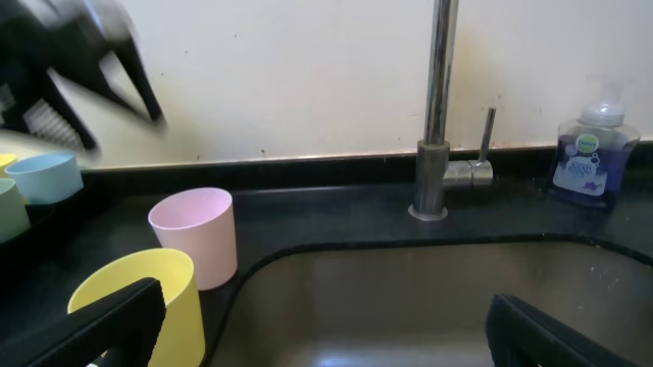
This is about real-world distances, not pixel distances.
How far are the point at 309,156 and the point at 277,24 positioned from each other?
0.182 m

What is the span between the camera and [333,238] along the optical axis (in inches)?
15.39

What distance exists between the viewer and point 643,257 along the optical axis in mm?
340

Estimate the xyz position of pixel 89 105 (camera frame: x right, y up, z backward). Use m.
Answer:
(-0.334, 0.115, -0.470)

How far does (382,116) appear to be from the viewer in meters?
0.474

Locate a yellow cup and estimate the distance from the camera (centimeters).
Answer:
[182, 324], 22.1 centimeters

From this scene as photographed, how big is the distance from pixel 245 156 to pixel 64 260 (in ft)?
0.832

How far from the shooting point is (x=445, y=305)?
0.382 m

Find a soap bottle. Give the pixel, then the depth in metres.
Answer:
(594, 153), 0.400 metres

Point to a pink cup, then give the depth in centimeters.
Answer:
(194, 245), 29.2 centimeters

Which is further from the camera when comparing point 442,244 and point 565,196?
point 565,196

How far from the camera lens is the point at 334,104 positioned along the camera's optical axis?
0.467 meters

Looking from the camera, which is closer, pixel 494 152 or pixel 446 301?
pixel 446 301

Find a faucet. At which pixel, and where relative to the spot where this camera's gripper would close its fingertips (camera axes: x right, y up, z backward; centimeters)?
[439, 112], offset (12.5, 11.6, -26.9)

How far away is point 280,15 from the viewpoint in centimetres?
41.7

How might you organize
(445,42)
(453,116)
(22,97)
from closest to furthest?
(22,97) < (445,42) < (453,116)

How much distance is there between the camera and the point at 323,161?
19.36 inches

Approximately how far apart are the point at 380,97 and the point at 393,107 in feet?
0.079

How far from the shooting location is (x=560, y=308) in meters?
0.356

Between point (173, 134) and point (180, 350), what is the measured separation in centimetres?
34.4

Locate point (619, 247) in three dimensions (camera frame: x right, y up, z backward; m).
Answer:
(0.314, -0.064, -0.353)
